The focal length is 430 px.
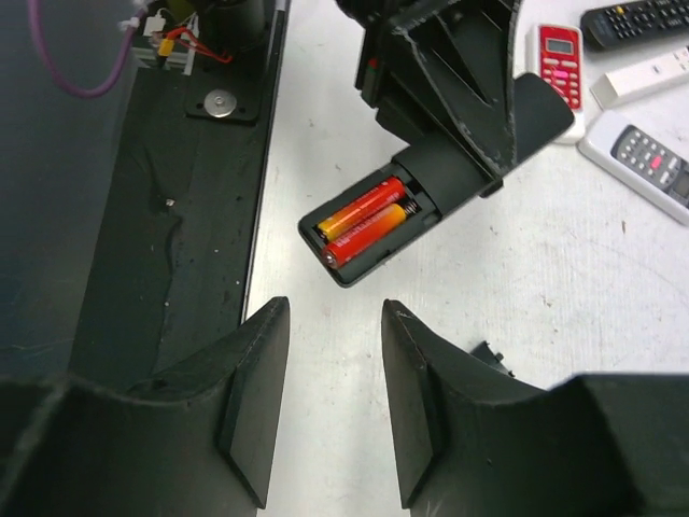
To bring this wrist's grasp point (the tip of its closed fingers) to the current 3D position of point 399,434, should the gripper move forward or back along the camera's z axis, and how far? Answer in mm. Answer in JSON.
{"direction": "back", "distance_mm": 44}

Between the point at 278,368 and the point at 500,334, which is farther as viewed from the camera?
the point at 500,334

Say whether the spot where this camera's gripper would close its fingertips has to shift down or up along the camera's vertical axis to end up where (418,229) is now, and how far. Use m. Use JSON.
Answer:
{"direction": "up", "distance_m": 0.031}

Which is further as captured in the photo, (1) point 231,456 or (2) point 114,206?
(2) point 114,206

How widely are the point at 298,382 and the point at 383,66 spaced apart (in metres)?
0.250

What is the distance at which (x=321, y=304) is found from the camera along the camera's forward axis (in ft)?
1.206

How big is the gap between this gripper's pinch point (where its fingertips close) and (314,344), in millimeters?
218

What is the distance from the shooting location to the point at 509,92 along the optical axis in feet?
0.656

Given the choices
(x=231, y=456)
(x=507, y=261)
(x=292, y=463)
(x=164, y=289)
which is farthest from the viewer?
(x=507, y=261)

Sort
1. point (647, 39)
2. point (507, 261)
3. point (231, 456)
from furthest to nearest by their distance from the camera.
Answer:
point (647, 39) → point (507, 261) → point (231, 456)

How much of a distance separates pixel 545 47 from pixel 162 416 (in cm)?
50.2

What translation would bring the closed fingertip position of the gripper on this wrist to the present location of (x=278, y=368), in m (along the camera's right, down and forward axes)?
(-0.016, 0.014, -0.025)

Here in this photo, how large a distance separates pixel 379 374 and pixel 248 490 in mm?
279

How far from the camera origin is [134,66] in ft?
1.351

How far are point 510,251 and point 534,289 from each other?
4.0cm

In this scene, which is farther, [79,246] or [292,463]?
[79,246]

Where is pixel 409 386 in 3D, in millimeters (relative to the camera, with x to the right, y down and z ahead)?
(15, 28, 92)

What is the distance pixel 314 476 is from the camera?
0.333m

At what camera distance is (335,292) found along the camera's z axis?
37.1cm

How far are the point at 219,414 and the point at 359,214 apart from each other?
0.430 feet

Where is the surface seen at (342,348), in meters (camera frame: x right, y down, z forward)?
(0.000, 0.077, 0.359)

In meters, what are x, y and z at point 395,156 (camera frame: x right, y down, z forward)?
(0.025, -0.047, 0.198)

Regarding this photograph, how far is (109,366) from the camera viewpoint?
34.3cm

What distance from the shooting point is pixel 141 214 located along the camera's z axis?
0.376 m

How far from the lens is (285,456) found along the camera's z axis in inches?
13.22

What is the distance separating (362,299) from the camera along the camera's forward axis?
37.0 cm

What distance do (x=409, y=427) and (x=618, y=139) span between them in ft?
1.423
